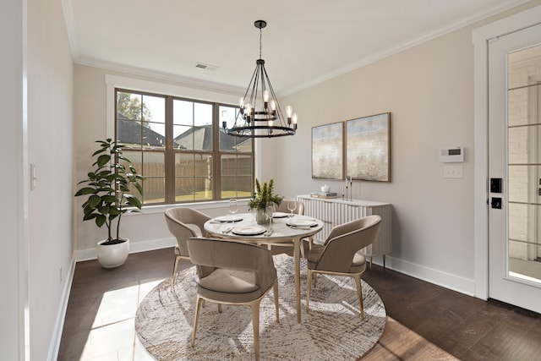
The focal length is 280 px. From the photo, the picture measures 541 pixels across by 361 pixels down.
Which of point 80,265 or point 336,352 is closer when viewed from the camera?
point 336,352

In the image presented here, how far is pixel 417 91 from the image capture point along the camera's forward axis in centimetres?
323

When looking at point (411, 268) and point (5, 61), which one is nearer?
point (5, 61)

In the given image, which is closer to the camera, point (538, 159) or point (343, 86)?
point (538, 159)

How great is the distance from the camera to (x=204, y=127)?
4.97 meters

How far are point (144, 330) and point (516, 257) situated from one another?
128 inches

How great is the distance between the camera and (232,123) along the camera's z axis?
5.17 metres

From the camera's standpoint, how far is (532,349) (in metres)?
1.92

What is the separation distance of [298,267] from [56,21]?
282 centimetres

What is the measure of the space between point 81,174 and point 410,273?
14.5ft

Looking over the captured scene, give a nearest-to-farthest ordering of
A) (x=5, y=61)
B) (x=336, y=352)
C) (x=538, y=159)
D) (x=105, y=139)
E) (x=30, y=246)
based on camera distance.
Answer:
(x=5, y=61) < (x=30, y=246) < (x=336, y=352) < (x=538, y=159) < (x=105, y=139)

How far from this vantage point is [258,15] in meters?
2.71

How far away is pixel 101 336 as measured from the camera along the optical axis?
6.86ft

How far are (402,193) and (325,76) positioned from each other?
7.11 feet

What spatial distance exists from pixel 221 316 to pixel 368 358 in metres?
1.18

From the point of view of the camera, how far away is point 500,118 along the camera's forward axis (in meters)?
2.55

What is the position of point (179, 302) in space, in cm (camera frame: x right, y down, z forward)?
(-85, 113, 259)

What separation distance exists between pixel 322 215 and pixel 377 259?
3.02 ft

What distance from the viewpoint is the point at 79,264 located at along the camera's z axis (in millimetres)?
3646

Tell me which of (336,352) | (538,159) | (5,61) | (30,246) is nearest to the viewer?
(5,61)

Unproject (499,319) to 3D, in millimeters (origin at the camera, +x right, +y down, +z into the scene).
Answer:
(1905, 1155, 2314)

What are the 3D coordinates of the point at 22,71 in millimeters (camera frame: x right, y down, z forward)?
(-1008, -443, 1129)

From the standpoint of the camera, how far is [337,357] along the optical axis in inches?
71.9
